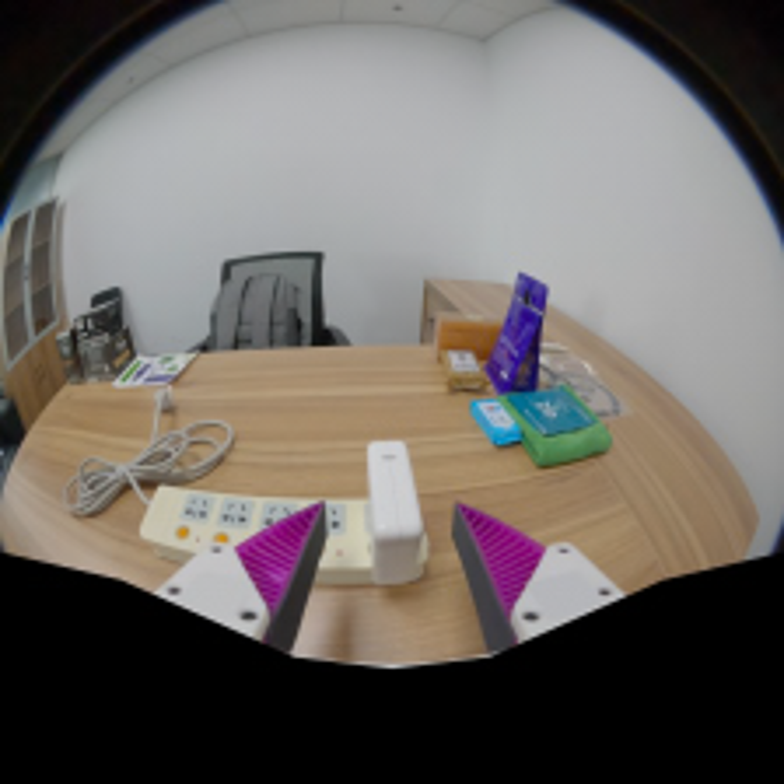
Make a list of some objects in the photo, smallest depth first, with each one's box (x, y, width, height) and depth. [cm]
- white power adapter: [368, 441, 59, 143]; 16.1 cm
- white power strip: [140, 486, 234, 98]; 20.3 cm
- green packet: [500, 385, 112, 81]; 34.5 cm
- white power adapter: [154, 385, 21, 28]; 37.4 cm
- blue small packet: [469, 399, 53, 45]; 39.4 cm
- blue small packet: [511, 388, 84, 50]; 39.7 cm
- purple snack bag: [486, 273, 64, 123]; 45.3 cm
- brown small package: [441, 350, 45, 42]; 48.8 cm
- clear plastic bag: [539, 343, 91, 77]; 58.3 cm
- gray backpack: [210, 273, 91, 77]; 91.2 cm
- black office chair: [192, 252, 158, 102]; 104.1 cm
- wooden cabinet: [420, 280, 91, 63]; 107.8 cm

